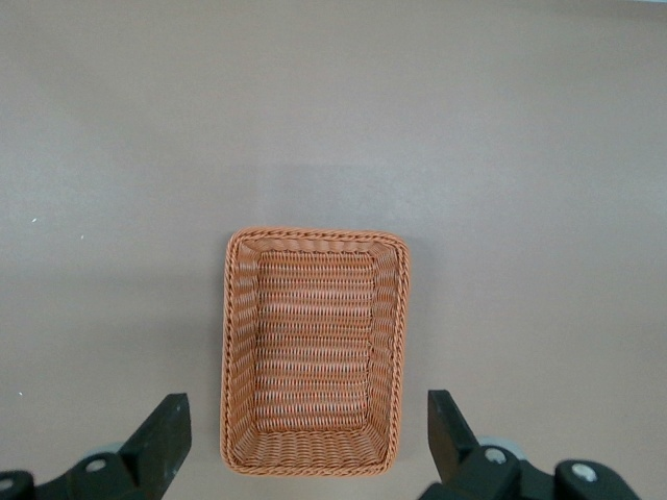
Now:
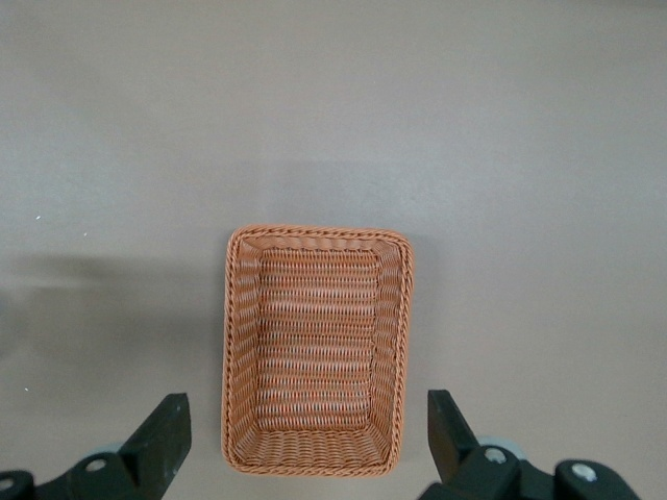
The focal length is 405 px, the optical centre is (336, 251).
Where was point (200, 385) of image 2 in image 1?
[200, 387]
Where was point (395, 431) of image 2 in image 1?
[392, 431]
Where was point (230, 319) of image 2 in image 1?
[229, 321]
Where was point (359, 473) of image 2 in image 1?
[357, 472]
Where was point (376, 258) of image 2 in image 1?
[373, 260]
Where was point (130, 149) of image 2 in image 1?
[128, 152]
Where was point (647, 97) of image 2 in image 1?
[633, 104]
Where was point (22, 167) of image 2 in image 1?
[18, 169]
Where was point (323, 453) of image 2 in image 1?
[321, 453]
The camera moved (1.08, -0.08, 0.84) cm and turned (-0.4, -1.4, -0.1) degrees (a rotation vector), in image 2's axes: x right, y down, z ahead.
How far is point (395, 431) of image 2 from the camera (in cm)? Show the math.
Same point in image 1: (392, 431)
Lens distortion: small
Corrected for the turn = (392, 431) rotated by (0.4, 1.4, 0.1) degrees = (402, 428)
Disparity in x = 402 − 395 = 7 px, too small to triangulate
Depth ≈ 55.8 cm
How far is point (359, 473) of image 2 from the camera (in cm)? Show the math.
Same point in image 1: (357, 472)
Lens distortion: small
Corrected for the turn = (357, 472) rotated by (0.4, 1.4, 0.1) degrees = (366, 469)
Disparity in x = 366 − 359 = 7 px, too small to triangulate
Depth ≈ 55.0 cm
